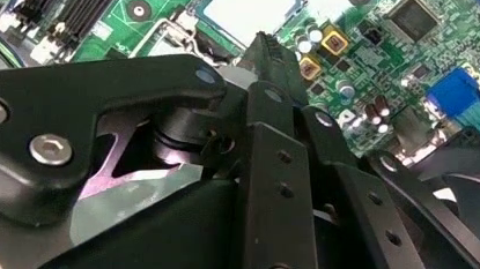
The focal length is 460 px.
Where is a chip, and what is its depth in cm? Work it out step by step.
Location: (410, 17)
Opposite edges: (401, 32), (425, 7)
Span in the image = √((425 - 401)² + (32 - 7)²) = 35 px
Physical span ≈ 1.6 cm
Distance from the camera = focal length × physical span / span in the image = 460 × 1.6 / 35 = 21.0 cm
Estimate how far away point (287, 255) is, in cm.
7.0
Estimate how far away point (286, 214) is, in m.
0.08
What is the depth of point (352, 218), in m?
0.09
